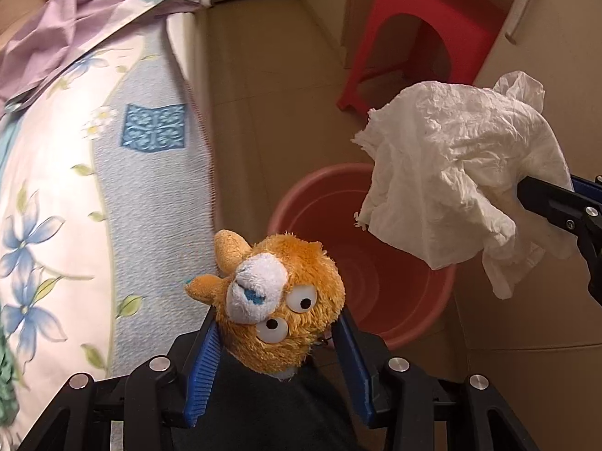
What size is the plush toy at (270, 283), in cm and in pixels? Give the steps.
Physical span ≈ 4.9 cm
Endpoints: (223, 343), (304, 241)
Apparent span = √((304 - 223)² + (343 - 241)²) = 130 px
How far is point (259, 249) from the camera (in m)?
0.10
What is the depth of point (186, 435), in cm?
14.8
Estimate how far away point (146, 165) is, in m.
0.34
